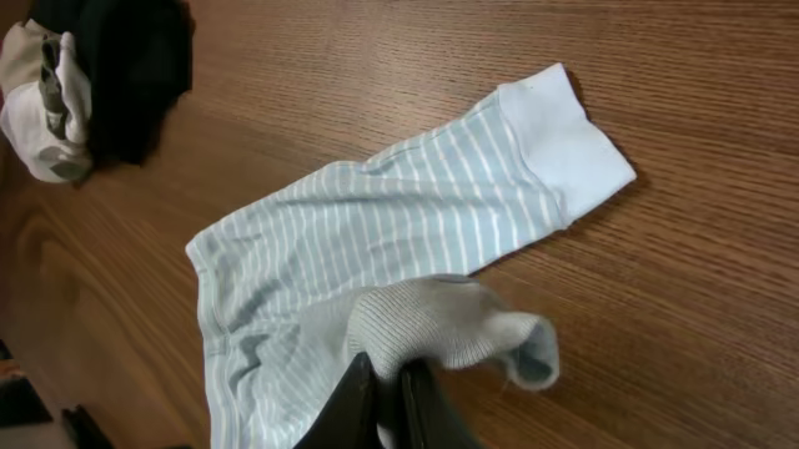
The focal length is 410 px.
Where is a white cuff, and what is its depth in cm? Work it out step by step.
Pixel: (572, 157)
Endpoints: (524, 80), (601, 202)
Size in the image = √((601 − 524)² + (202 − 80)²) = 144 px
Actual size ≈ 7.2 cm
Distance from the camera = focal length × actual size ÷ size in the image = 410 × 7.2 ÷ 144 = 20.5 cm
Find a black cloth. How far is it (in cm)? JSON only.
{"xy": [131, 33], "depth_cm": 35.1}
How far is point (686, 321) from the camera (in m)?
0.166
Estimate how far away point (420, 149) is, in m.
0.234
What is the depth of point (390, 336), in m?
0.091
